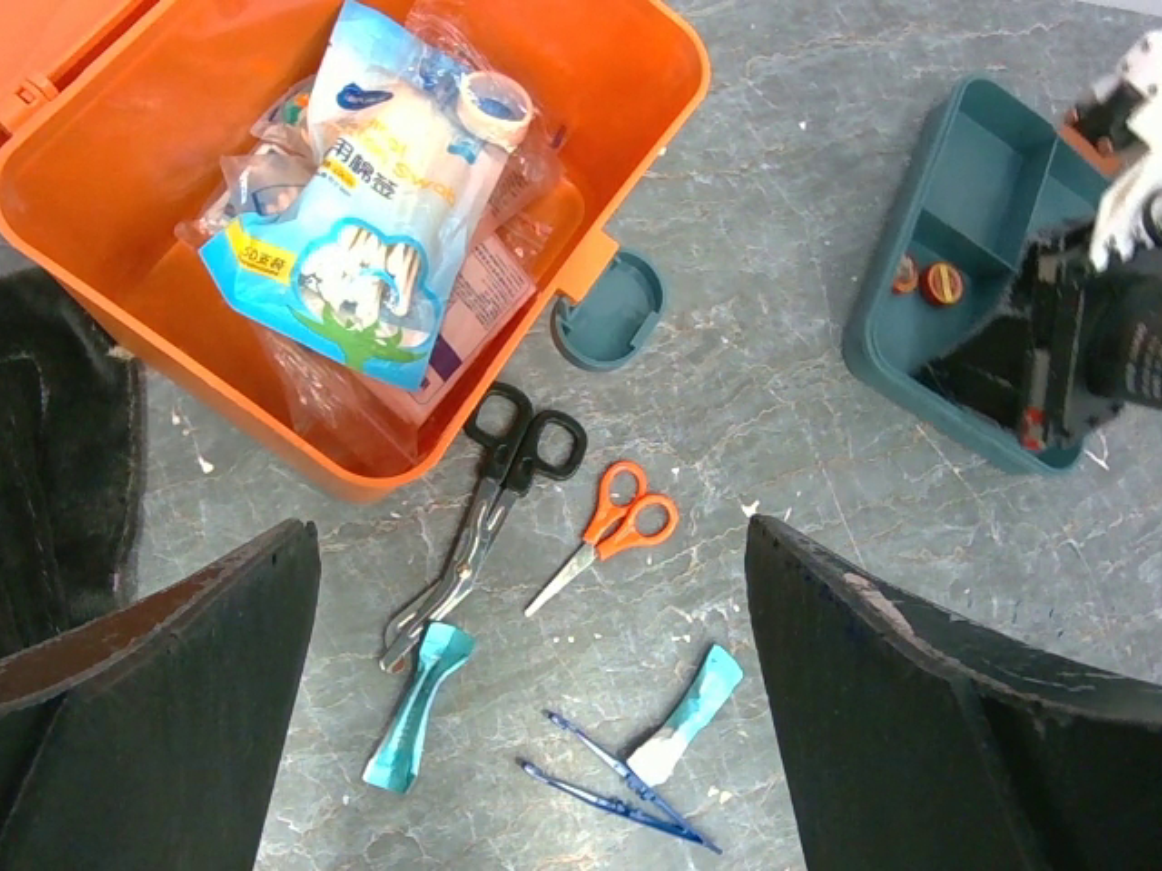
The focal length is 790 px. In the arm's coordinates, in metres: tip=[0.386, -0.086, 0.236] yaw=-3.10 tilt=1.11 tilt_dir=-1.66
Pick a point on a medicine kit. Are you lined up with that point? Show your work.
Medicine kit: at (104, 202)
Spot straight below the gripper: (407, 578)
Error right in the picture: about -0.124 m
Error up in the picture: about 0.134 m
Picture right, in the arm's axes = (cos(yaw), sin(yaw)) = (cos(-3.10), sin(-3.10)) = (-0.999, -0.042)
Picture up, in the arm's axes = (-sin(yaw), cos(yaw)) = (0.042, -0.999)
Move = error right * picture right + error up * picture up = -0.124 * (-0.999, -0.042) + 0.134 * (0.042, -0.999) = (0.130, -0.129) m
Target = tip + move = (0.386, -0.086) + (0.130, -0.129) = (0.516, -0.215) m
Length of the move = sqrt(0.130^2 + (-0.129)^2) = 0.183 m
Lined up (within 0.02 m)? 0.183 >= 0.02, so no
